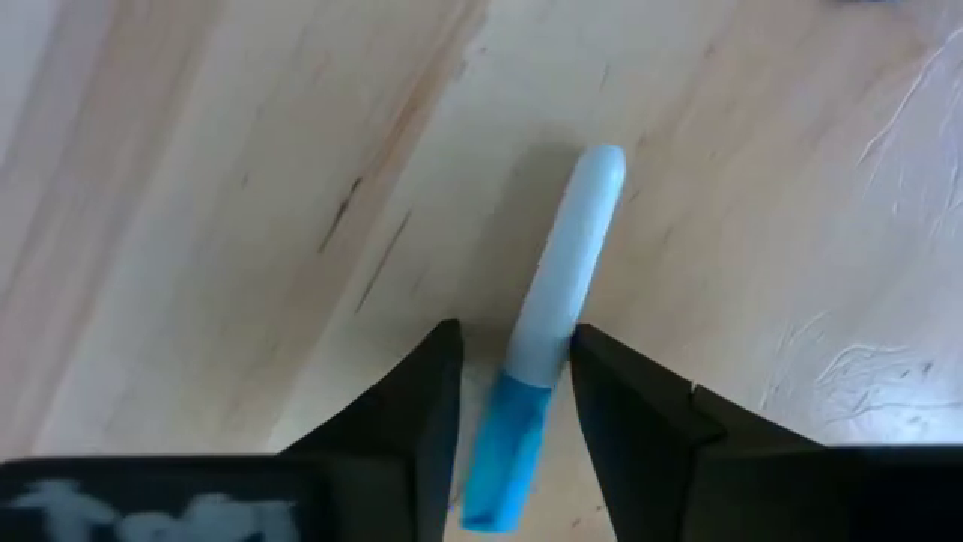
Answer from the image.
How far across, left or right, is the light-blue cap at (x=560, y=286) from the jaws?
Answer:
Roughly 0.4 cm to the right.
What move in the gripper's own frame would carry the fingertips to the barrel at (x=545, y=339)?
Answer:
0.1 cm to the right, 1.3 cm up and 1.7 cm back, relative to the hand.
